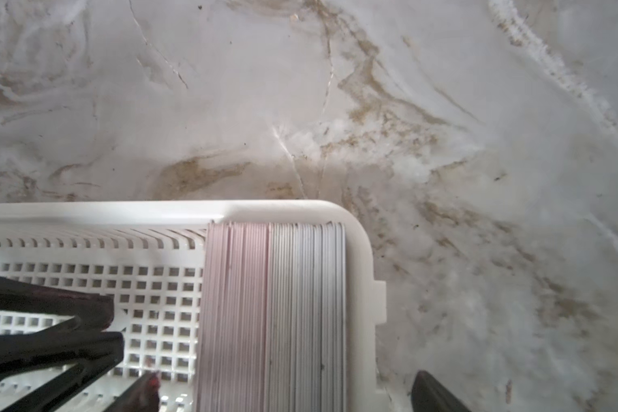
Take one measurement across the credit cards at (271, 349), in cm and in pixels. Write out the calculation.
Actual size: about 4.8 cm
Edges: (198, 349), (346, 349)
Size in the image = 346 - 198 = 148 px
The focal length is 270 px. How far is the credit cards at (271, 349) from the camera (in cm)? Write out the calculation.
Depth = focal length * actual size / size in the image = 270 * 4.8 / 148 = 8.8 cm
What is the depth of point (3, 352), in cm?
8.5
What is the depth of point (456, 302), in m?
0.130
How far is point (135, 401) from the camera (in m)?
0.081
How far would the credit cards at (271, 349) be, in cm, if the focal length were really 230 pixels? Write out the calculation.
Depth = focal length * actual size / size in the image = 230 * 4.8 / 148 = 7.5 cm
